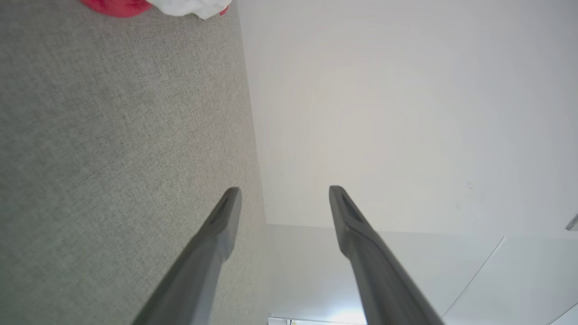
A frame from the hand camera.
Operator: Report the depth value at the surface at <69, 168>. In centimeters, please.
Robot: Somewhere near 10.8 cm.
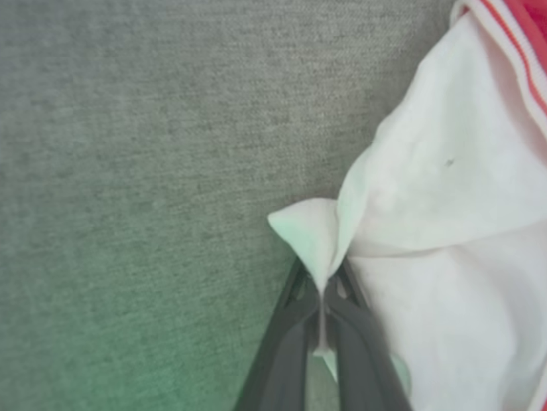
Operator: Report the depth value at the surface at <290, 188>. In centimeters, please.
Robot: Somewhere near 9.2 cm.
